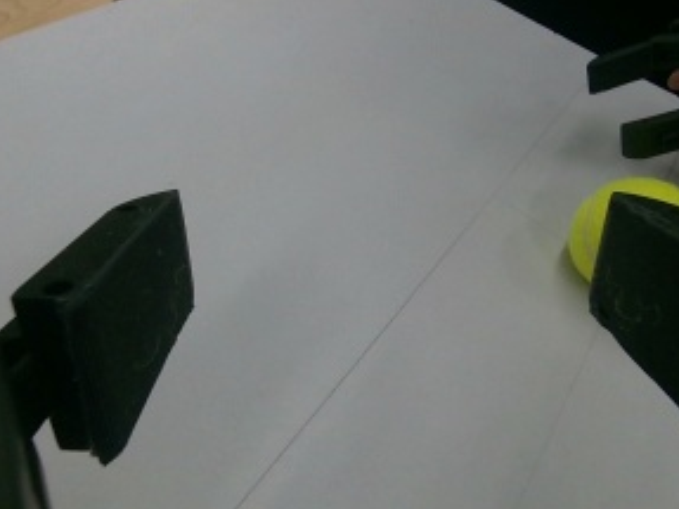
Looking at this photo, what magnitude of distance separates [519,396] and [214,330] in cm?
14.8

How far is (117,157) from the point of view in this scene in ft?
0.94

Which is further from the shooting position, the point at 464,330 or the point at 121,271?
the point at 464,330

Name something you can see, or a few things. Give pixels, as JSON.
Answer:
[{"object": "ball", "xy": [590, 235]}]

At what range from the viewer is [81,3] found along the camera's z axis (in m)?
0.41

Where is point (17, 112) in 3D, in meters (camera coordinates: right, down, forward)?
(-0.181, -0.080, 0.296)

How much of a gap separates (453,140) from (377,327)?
165 mm

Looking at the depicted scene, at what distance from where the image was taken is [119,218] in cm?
8.8

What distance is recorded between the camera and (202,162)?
0.30 metres

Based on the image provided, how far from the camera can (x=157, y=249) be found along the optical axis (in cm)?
8.8

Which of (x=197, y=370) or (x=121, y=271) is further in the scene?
(x=197, y=370)

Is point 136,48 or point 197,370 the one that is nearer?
point 197,370

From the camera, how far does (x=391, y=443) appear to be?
217mm

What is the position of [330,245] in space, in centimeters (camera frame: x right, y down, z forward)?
(-0.5, -0.5, 27.7)

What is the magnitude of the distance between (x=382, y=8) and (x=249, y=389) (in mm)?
362

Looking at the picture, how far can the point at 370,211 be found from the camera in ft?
0.98

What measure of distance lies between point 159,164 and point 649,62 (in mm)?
319

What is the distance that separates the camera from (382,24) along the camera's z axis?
16.97 inches
